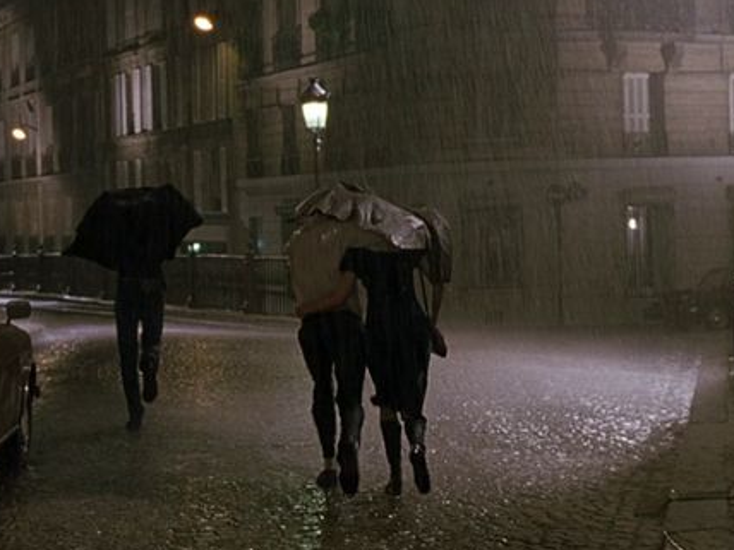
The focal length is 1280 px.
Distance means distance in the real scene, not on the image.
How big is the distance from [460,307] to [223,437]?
2198 centimetres

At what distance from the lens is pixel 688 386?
47.2 feet

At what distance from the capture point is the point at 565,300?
32.3 m

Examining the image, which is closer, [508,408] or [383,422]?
[383,422]

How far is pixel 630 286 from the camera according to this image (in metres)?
32.7

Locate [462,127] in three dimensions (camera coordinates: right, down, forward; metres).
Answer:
(2.44, -3.79, 33.14)

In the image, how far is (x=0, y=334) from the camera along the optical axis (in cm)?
827

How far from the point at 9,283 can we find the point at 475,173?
14.7 meters

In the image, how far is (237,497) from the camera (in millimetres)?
7955

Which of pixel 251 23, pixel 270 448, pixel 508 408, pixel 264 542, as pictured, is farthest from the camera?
pixel 251 23

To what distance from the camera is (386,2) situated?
34513 mm

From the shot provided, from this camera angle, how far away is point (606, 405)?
40.6ft

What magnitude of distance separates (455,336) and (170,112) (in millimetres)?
26997

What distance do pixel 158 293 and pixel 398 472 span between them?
10.9ft

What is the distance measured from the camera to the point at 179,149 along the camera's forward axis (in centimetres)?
4644

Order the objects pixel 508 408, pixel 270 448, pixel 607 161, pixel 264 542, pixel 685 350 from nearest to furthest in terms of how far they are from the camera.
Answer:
1. pixel 264 542
2. pixel 270 448
3. pixel 508 408
4. pixel 685 350
5. pixel 607 161

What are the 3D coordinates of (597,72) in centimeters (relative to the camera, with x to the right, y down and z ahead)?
(576, -507, 3251)

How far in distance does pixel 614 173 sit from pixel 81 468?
25560mm

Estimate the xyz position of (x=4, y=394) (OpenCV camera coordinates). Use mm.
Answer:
(-2331, 774, 8125)

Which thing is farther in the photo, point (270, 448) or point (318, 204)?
point (270, 448)

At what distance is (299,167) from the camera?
38.9 metres

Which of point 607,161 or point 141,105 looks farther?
point 141,105

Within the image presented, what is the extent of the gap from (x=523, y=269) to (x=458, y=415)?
70.3 feet
